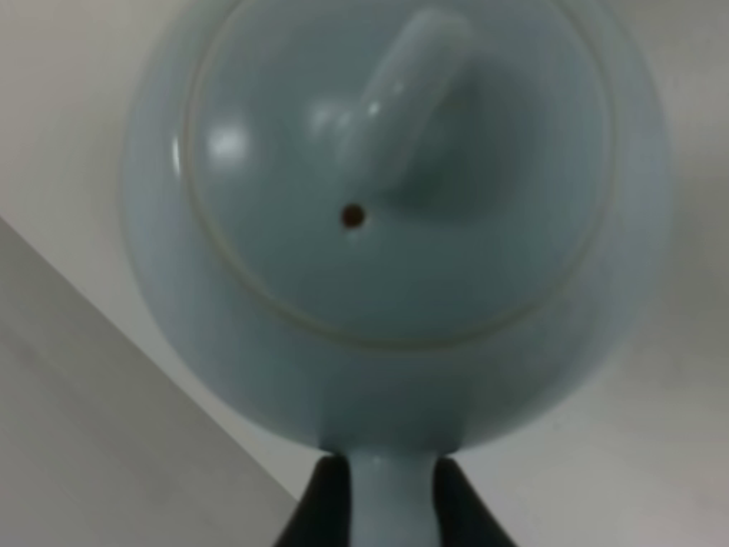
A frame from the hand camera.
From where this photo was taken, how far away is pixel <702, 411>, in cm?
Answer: Pixel <702, 411> appears at a camera distance of 23.9cm.
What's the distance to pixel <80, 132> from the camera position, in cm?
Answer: From the viewpoint of this photo, pixel <80, 132> is 28.8cm away.
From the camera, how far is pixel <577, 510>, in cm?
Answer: From the lens, pixel <577, 510> is about 28.5cm away.
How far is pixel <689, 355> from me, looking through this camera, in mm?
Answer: The camera sees pixel <689, 355> at a depth of 230mm.
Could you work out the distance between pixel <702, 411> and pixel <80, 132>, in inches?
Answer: A string stretched from pixel <702, 411> to pixel <80, 132> would measure 8.3in.
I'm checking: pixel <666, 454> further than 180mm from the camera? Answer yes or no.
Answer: Yes
